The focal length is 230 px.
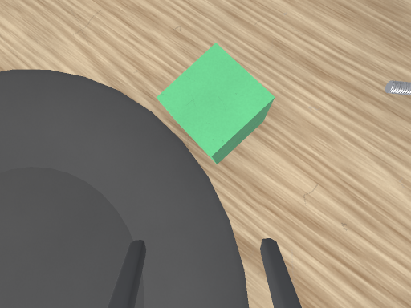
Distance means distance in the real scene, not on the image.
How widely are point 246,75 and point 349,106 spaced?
64mm

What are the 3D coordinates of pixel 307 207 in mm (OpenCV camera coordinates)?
(51, 26, 113)

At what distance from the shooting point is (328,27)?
12.5 cm

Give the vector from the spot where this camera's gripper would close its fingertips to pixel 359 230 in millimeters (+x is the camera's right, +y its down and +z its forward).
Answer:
(74, -2, 12)

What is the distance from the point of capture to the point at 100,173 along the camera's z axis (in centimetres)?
12.0

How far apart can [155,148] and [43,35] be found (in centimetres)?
11.4

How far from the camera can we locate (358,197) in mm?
111

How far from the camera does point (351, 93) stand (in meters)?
0.119

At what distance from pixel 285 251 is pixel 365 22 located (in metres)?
0.128

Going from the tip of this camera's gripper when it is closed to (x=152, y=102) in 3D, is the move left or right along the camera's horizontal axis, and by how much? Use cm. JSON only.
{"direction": "left", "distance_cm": 3.0}

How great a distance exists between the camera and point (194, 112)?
0.300 feet

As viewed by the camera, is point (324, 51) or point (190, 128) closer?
point (190, 128)

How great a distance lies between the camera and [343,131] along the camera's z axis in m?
0.116

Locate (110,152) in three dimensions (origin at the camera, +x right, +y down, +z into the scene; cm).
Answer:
(-4.8, -0.1, 11.7)

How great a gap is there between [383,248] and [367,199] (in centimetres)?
2.3

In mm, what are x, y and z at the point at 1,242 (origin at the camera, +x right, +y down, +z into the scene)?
(-111, 48, 124)

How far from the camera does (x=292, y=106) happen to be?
0.121 metres

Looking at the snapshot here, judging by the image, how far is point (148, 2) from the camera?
140mm

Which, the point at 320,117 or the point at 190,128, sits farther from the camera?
the point at 320,117

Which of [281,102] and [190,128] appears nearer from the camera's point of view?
[190,128]

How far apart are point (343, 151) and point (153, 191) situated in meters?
0.096

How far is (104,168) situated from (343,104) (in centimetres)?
12.8

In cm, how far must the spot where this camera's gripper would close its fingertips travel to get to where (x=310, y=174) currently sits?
6.3

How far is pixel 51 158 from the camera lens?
0.413 feet
